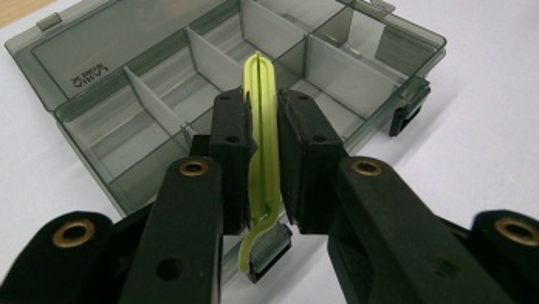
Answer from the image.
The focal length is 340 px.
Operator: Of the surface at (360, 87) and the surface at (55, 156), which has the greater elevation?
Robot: The surface at (360, 87).
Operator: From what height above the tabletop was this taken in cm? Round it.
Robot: 18 cm.
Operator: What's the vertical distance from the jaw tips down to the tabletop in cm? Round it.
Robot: 8 cm.
